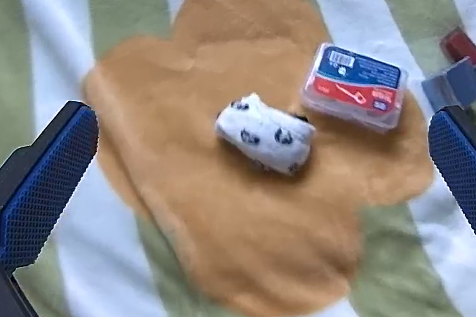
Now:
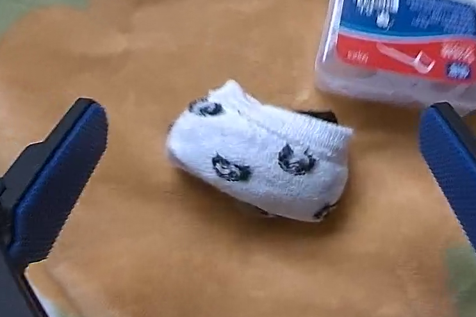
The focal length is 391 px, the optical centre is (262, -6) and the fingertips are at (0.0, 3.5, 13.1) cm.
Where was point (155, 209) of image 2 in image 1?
[202, 159]
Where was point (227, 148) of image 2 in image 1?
[249, 126]
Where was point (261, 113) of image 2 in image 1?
[268, 111]
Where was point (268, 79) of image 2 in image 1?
[274, 95]
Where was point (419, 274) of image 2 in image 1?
[343, 216]
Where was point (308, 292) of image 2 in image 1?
[279, 213]
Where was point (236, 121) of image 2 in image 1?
[255, 114]
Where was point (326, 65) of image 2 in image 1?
[306, 92]
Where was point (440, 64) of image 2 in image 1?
[369, 100]
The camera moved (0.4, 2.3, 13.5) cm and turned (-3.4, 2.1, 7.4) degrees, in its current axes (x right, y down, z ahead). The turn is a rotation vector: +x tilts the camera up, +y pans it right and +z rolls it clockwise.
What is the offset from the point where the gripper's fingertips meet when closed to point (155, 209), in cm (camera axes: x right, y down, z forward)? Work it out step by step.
Match in image 1: (202, 159)
Lens distortion: too large to triangulate
Depth by eye ≈ 13.3 cm
Right of the camera ≈ -4.2 cm
Down from the camera ≈ 8.5 cm
From the fingertips = (right, down, depth) − fingertips = (-4.2, 8.5, 13.3) − (0.0, 3.5, 13.1) = (-4.2, 5.0, 0.2) cm
Between the fingers? no
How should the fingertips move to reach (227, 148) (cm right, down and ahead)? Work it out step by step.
Match in image 1: (249, 126)
Lens distortion: small
With the camera's turn undone = (249, 126) rotated by (3.4, -2.1, -7.4) degrees = (250, 102)
Shift in y = 102 − 148 = -46 px
Pixels from centre = 102 − (-6) = 108 px
Depth = (focal length × move down − pixels from centre × move ahead) ÷ shift = (391 × 2.3 − 108 × 13.5) ÷ (-46) = (899.3 − 1458) ÷ (-46) = -558.7 ÷ (-46) = 12.1 cm
Right of the camera ≈ -1.2 cm
Down from the camera ≈ 5.1 cm
From the fingertips = (right, down, depth) − fingertips = (-1.2, 5.1, 12.1) − (0.0, 3.5, 13.1) = (-1.2, 1.6, -1.0) cm
Between the fingers? maybe
